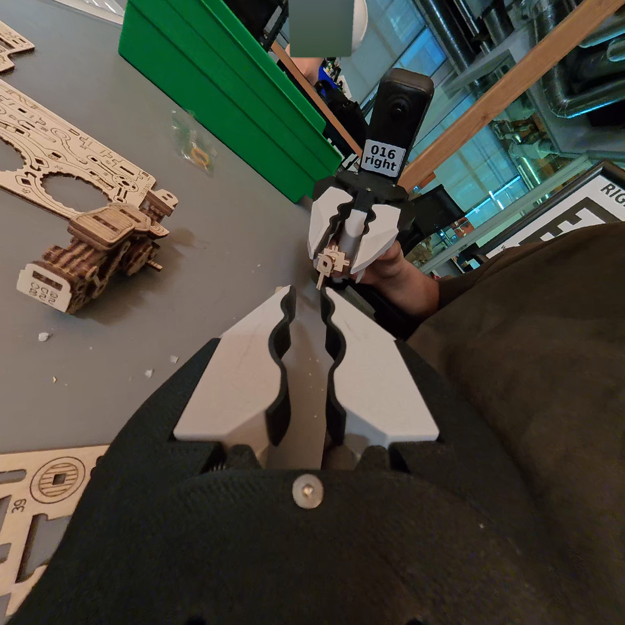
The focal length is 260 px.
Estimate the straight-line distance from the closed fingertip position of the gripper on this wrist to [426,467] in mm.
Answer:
110

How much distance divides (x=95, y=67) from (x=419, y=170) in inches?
105.45

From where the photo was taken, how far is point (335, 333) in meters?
0.103

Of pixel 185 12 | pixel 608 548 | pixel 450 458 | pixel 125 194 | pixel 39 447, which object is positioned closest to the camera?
pixel 450 458

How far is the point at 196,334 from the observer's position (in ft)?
0.556

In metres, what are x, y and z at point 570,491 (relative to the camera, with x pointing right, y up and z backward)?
(0.158, -0.110, -0.161)

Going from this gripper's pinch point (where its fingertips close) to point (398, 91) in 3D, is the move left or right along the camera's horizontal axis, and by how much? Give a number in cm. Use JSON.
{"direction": "right", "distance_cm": 7.0}

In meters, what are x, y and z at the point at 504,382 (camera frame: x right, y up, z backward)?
(0.165, -0.060, -0.225)

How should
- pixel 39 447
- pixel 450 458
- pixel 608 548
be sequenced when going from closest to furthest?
pixel 450 458, pixel 39 447, pixel 608 548

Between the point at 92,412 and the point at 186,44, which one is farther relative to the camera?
the point at 186,44

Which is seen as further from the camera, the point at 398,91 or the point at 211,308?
the point at 398,91

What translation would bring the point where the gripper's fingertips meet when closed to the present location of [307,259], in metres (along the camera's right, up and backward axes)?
(-0.006, 0.057, -0.201)

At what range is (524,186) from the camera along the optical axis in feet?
15.428

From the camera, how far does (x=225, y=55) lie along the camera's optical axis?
11.73 inches

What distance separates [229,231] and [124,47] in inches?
9.94

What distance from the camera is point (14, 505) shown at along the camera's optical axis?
8.4 cm

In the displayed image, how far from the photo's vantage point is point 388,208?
0.756 ft

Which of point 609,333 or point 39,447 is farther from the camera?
point 609,333

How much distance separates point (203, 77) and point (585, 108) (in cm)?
405.2

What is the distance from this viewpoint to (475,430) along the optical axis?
65 mm

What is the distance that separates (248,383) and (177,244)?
0.167 m

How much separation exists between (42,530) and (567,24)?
324.3 cm

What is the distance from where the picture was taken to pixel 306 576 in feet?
0.133

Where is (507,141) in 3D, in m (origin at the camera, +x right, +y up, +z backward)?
(3.541, 3.099, -4.750)

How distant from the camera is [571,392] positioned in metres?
0.189

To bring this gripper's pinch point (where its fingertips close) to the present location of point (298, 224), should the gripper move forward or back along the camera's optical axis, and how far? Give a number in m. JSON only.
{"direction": "forward", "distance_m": 0.248}

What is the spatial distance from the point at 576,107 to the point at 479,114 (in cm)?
151.6
